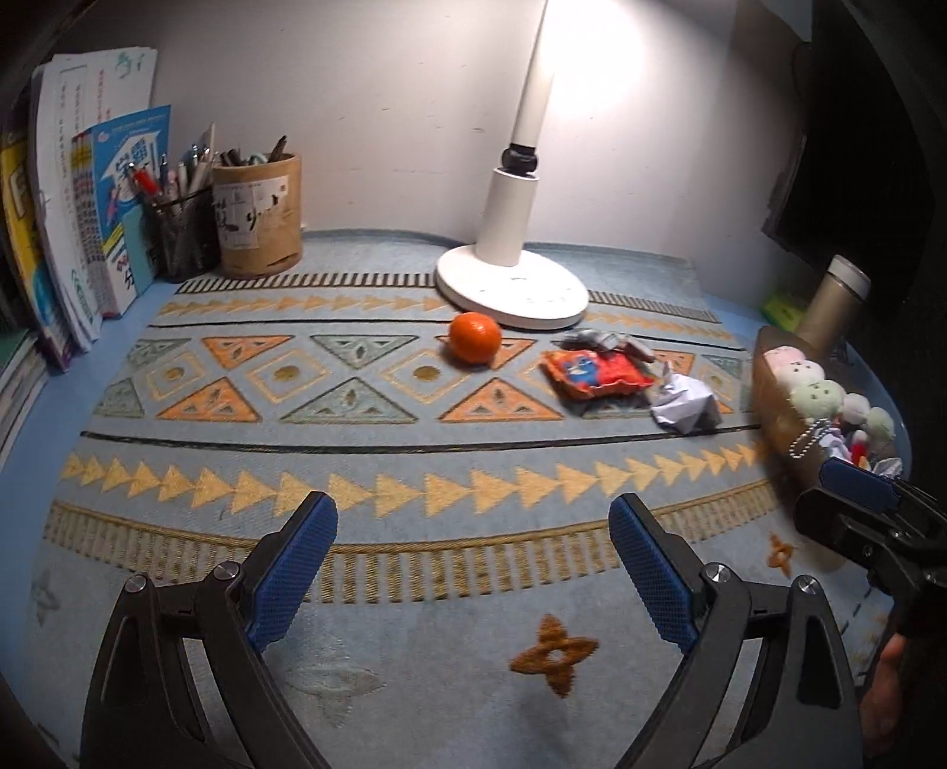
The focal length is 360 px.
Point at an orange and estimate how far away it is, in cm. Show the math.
Pixel: (474, 338)
Opposite edges: (448, 334), (500, 342)
Size in the image = √((500 − 448)² + (342 − 334)²) = 53 px
Physical size ≈ 3.7 cm
Depth = focal length × physical size / size in the image = 360 × 3.7 / 53 = 25.1 cm
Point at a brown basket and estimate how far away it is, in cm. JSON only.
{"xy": [780, 409], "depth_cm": 20.7}
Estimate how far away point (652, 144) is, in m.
0.342
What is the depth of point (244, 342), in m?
0.248
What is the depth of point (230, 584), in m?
0.061
